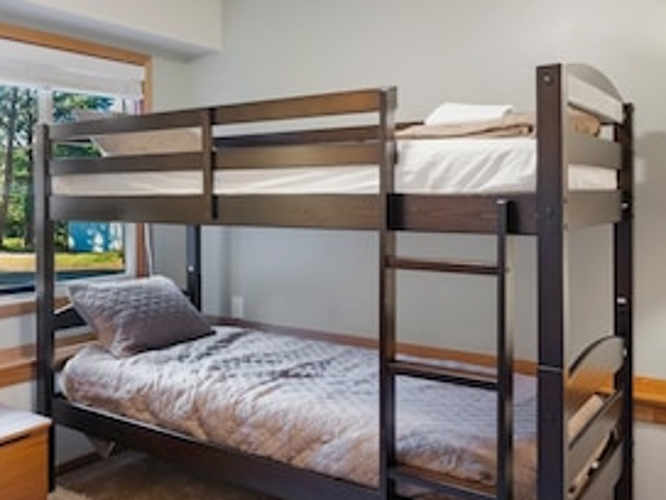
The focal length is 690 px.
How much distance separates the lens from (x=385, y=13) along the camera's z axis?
3.47 m

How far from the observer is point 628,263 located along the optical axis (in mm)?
2963

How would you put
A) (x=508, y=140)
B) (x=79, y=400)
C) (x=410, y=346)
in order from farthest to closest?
(x=410, y=346), (x=79, y=400), (x=508, y=140)

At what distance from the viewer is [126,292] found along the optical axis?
3205 mm

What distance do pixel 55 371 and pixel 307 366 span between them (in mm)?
1164

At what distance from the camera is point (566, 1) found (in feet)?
10.2

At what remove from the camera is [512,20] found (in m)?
3.22

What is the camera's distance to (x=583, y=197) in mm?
2261

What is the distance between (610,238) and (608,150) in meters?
0.56

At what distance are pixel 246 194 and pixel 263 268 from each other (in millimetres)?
1516

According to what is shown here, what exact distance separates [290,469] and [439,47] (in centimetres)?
204

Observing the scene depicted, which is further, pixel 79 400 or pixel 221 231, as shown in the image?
pixel 221 231

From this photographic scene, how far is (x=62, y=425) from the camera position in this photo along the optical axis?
2984 mm

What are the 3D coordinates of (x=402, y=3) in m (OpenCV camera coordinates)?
(0.31, -1.20, 3.42)

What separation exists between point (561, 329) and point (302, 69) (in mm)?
2194

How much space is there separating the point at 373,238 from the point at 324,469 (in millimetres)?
1444

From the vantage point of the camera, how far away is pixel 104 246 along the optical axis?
378cm

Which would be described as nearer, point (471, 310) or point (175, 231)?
point (471, 310)

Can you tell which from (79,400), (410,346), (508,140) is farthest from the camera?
(410,346)

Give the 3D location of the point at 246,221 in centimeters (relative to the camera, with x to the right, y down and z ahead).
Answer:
(-32, -10, 242)

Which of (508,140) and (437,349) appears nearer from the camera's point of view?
(508,140)

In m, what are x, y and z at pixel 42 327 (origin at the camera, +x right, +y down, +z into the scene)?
(-1.32, 0.36, 2.96)

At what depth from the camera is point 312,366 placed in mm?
2981
